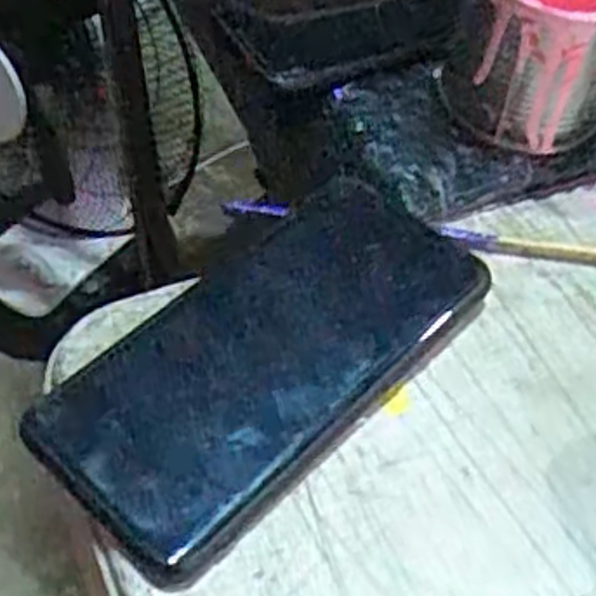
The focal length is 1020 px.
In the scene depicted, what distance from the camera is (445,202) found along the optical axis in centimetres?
40.7

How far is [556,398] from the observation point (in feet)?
1.168

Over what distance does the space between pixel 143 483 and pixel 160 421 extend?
0.067ft

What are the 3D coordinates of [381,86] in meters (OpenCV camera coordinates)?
(0.036, -0.092, 0.439)

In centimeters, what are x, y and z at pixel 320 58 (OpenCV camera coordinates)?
(1.0, -10.6, 44.5)

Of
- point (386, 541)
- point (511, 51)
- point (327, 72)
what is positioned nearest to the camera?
point (386, 541)

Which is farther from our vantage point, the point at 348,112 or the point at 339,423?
the point at 348,112

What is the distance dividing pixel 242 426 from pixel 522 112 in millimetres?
177

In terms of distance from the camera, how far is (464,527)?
0.325m

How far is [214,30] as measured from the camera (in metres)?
0.472

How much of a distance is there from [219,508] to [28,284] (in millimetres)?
1007

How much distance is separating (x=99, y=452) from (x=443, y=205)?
0.556 ft

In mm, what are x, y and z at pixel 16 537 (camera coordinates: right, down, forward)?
(-314, 266, 1154)

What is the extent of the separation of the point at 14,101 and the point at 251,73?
29.41 inches

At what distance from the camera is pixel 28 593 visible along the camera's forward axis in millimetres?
1098

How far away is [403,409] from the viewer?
347mm

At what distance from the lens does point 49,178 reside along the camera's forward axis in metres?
1.323

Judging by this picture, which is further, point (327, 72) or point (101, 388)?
point (327, 72)

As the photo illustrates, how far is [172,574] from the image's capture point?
306 millimetres

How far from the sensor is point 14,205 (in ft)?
4.373

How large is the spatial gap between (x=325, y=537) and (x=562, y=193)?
0.188 meters

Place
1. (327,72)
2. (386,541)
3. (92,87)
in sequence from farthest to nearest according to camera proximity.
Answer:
(92,87)
(327,72)
(386,541)
